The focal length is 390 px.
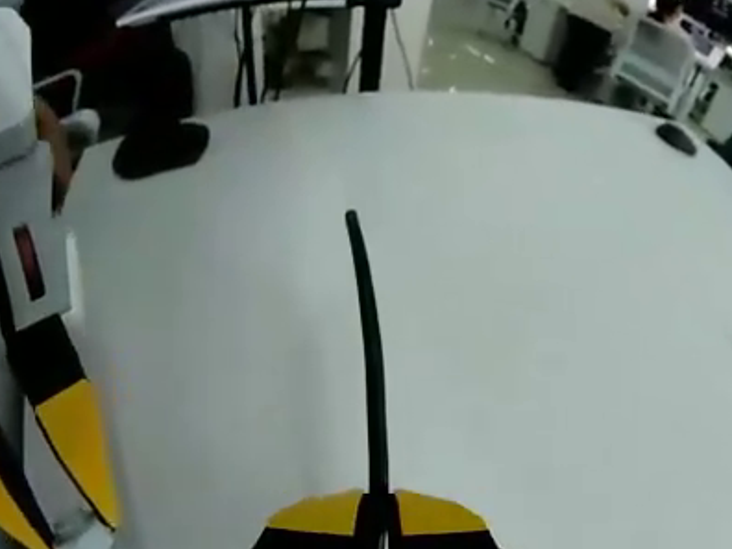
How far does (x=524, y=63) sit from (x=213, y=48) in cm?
292.1

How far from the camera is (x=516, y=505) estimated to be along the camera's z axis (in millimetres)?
169

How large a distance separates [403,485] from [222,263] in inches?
7.26

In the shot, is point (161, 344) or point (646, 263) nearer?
point (161, 344)

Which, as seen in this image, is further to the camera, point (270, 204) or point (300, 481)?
point (270, 204)

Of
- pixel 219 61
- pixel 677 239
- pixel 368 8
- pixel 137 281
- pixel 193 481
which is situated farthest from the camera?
pixel 219 61

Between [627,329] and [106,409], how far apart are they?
36.3 centimetres

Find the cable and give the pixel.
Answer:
[368, 329]

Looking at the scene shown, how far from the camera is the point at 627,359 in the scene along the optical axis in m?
0.235

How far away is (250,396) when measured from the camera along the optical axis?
0.653 feet

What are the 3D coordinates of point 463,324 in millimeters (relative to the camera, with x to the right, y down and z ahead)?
(62, 31, 244)

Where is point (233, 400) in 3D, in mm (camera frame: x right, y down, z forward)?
(-72, 68, 197)

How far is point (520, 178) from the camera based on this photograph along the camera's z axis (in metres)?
0.365

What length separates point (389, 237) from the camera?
0.289m

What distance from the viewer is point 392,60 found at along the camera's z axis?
1.575 m

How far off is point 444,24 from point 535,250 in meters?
4.420

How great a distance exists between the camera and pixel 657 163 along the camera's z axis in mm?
474

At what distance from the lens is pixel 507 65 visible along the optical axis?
9.680 feet
